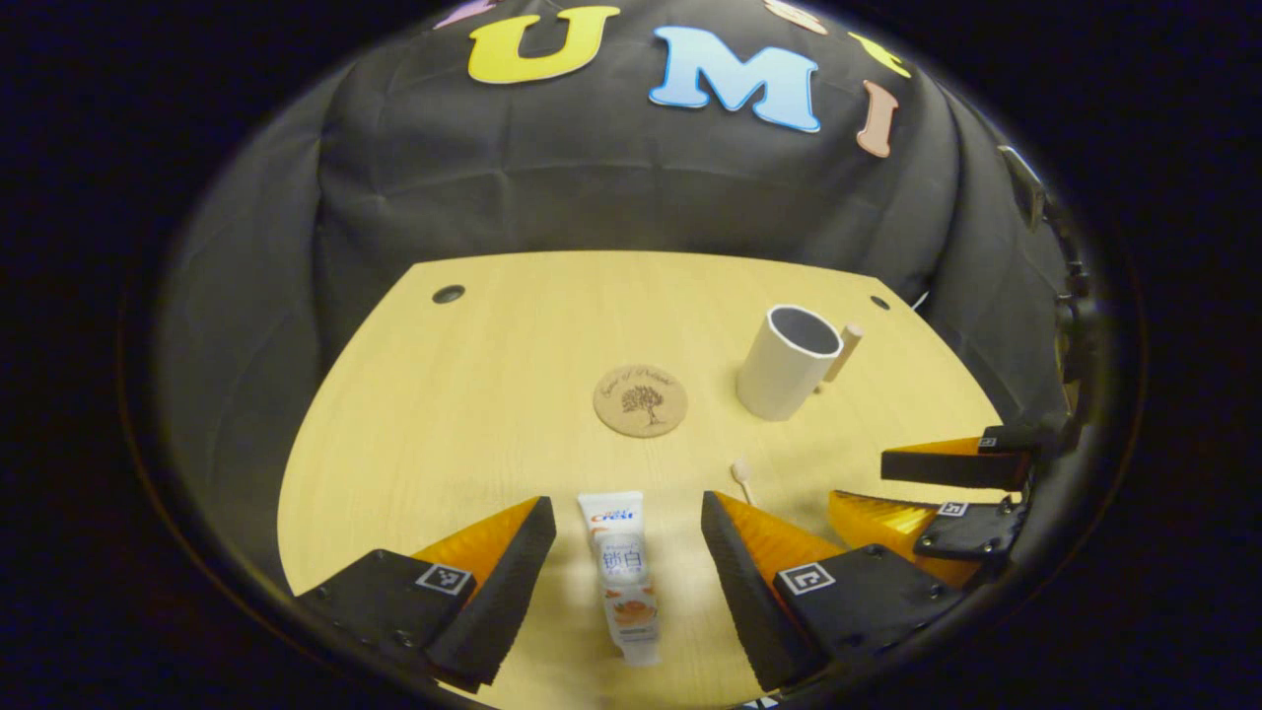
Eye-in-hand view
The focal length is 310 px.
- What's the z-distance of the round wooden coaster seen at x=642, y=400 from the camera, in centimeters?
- Estimated at 33.0 cm.
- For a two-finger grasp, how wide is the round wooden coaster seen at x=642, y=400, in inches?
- Just about 3.9 in.
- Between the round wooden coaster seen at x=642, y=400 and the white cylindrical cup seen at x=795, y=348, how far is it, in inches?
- It comes to 6.6 in.
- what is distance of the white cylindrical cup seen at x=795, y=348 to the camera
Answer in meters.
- It's 0.248 m away.
